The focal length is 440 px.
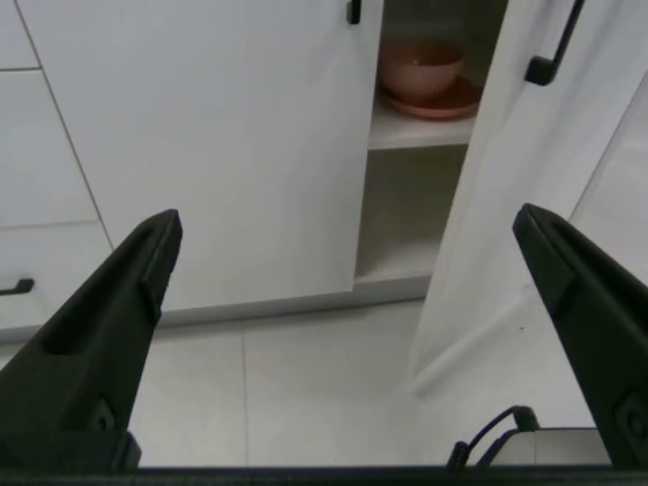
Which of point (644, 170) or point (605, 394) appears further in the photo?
point (644, 170)

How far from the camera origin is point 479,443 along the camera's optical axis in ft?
2.354

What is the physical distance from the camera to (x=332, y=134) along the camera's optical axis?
1.988ft

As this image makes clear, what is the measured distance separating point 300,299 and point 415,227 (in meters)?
0.281

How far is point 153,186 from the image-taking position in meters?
0.606

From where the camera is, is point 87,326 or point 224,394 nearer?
point 87,326

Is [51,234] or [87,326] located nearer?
[87,326]

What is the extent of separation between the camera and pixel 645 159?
1.389 m

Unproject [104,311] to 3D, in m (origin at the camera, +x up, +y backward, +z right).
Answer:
(-0.014, -0.092, -0.046)

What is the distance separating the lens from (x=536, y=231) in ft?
0.394

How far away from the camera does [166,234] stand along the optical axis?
0.119m

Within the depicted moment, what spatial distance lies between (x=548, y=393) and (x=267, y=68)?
0.720 metres

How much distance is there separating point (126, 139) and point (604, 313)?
57.8 centimetres

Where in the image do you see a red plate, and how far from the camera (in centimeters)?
[463, 100], 72.1 centimeters

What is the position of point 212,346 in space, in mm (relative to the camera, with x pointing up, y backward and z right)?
(-196, -834, -211)

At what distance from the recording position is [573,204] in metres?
0.759

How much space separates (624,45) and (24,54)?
71.6cm

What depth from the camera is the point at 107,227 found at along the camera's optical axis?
0.638 metres

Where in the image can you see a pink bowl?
(421, 66)
